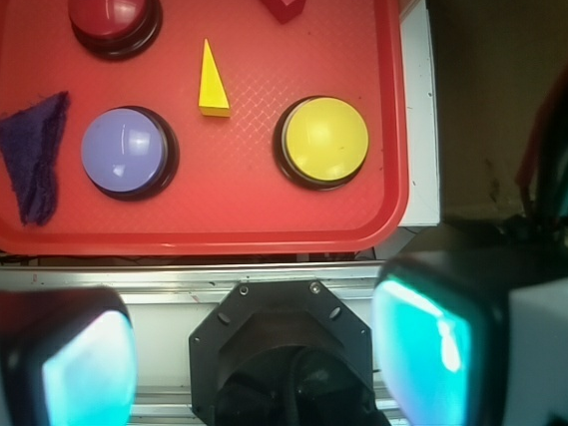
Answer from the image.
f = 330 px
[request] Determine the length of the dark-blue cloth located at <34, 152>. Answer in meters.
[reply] 0.105 meters.
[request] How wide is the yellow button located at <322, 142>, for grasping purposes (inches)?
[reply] 2.9 inches.
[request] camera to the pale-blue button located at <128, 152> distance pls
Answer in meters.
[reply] 0.275 meters.
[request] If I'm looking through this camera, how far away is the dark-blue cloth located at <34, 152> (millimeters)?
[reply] 294 millimeters.
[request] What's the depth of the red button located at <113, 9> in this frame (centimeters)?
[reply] 27.8 centimeters.
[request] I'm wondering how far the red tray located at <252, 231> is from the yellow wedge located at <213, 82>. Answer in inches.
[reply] 5.4 inches.
